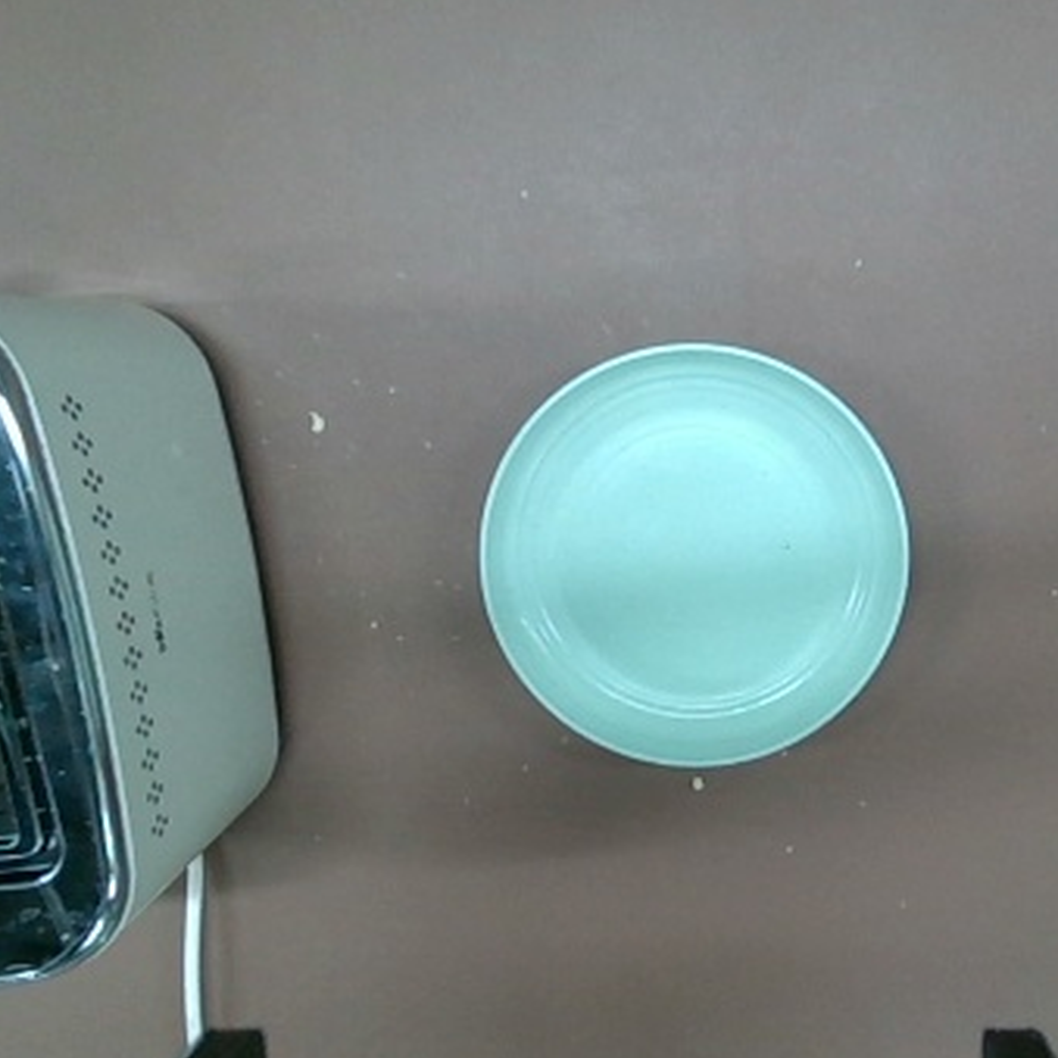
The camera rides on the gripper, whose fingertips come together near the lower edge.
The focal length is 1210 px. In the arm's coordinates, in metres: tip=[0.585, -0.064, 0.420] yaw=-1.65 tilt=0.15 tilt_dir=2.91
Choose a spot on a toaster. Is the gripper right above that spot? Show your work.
Toaster: at (4, 475)
Going straight down, the gripper lands at: (702, 522)
Gap right in the image ≈ -0.227 m
Gap up in the image ≈ 0.050 m
Image right, in the arm's axes = (cos(yaw), sin(yaw)) = (cos(-1.65), sin(-1.65)) = (-0.079, -0.997)
Image up, in the arm's axes = (-sin(yaw), cos(yaw)) = (0.997, -0.079)
Move = gap right × image right + gap up × image up = -0.227 × (-0.079, -0.997) + 0.050 × (0.997, -0.079) = (0.068, 0.222) m
New position = tip + move = (0.585, -0.064) + (0.068, 0.222) = (0.653, 0.158) m
Distance to move = √(0.068² + 0.222²) = 0.232 m
Lined up (within 0.02 m)? 0.232 ≥ 0.02, so no
